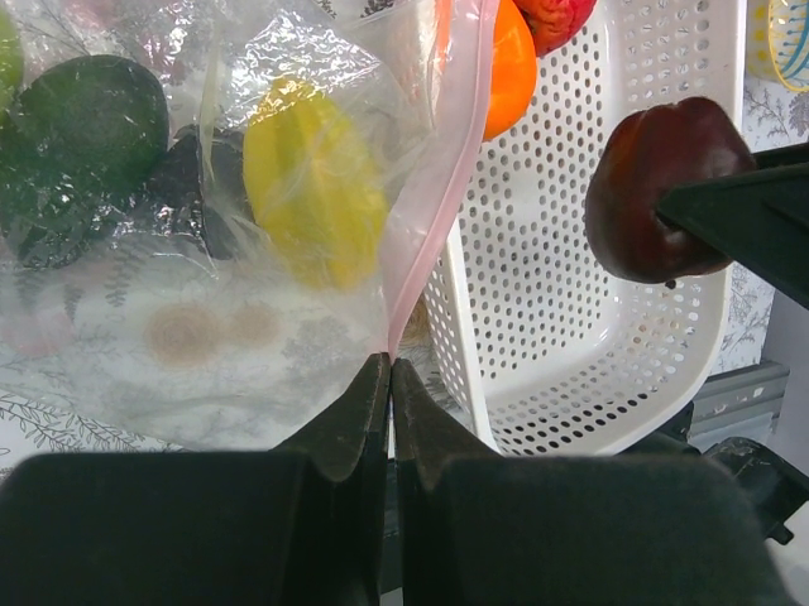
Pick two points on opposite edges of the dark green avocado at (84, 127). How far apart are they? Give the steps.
Actual span ≈ 9.2 cm
Opposite edges: (84, 57), (84, 251)
Span in the image = 251 - 57 = 194 px
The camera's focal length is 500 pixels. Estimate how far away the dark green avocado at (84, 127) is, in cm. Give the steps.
Depth = focal length · actual span / span in the image = 500 · 9.2 / 194 = 23.7 cm
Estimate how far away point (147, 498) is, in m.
0.032
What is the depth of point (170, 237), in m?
0.271
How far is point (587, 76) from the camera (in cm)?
36.7
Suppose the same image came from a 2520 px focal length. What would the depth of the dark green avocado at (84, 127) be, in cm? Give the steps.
Depth = focal length · actual span / span in the image = 2520 · 9.2 / 194 = 119.5 cm
